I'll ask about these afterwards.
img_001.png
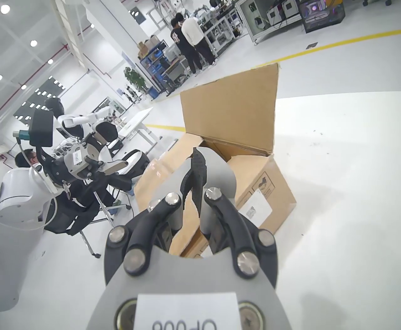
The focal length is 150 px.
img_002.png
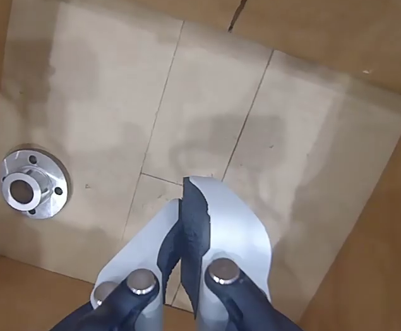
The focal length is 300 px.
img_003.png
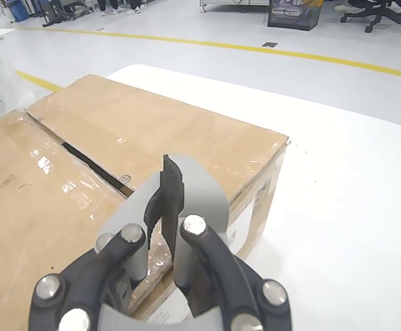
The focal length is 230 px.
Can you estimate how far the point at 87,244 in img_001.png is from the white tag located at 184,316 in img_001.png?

about 2227 millimetres

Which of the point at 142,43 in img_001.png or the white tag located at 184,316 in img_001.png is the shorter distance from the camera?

the white tag located at 184,316 in img_001.png

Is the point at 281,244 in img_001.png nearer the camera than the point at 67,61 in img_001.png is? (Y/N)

Y

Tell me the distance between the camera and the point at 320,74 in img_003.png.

about 1847 millimetres

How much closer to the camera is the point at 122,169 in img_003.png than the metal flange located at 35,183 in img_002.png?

40 millimetres

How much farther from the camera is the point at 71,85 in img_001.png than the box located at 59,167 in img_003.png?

5845 millimetres

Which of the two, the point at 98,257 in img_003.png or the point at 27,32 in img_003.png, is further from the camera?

the point at 27,32 in img_003.png

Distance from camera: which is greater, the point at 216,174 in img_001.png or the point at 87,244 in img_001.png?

the point at 87,244 in img_001.png

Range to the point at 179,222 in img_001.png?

about 89 millimetres

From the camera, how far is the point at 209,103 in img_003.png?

about 545 millimetres

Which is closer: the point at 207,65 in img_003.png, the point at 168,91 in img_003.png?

the point at 168,91 in img_003.png

